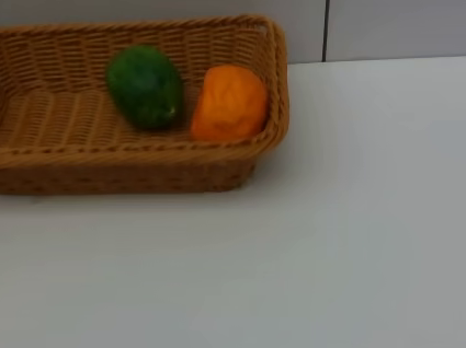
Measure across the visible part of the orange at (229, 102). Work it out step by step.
True size ≈ 5.9 cm
Edge pixels: (197, 102), (266, 102)
Apparent size = 266 − 197 = 69 px
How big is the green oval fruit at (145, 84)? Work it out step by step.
True size ≈ 7.9 cm
Edge pixels: (127, 48), (166, 126)
Apparent size = √((166 − 127)² + (126 − 48)²) = 87 px
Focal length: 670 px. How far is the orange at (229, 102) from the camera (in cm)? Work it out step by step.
Distance = focal length × true size ÷ apparent size = 670 × 5.9 ÷ 69 = 57.3 cm
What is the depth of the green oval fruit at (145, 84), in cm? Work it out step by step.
Distance = focal length × true size ÷ apparent size = 670 × 7.9 ÷ 87 = 60.8 cm
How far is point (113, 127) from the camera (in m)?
0.648
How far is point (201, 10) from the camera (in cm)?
66.5
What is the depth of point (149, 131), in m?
0.638
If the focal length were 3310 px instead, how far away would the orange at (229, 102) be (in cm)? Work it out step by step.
Distance = focal length × true size ÷ apparent size = 3310 × 5.9 ÷ 69 = 283.0 cm
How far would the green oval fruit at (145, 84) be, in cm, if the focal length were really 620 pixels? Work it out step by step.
Distance = focal length × true size ÷ apparent size = 620 × 7.9 ÷ 87 = 56.3 cm
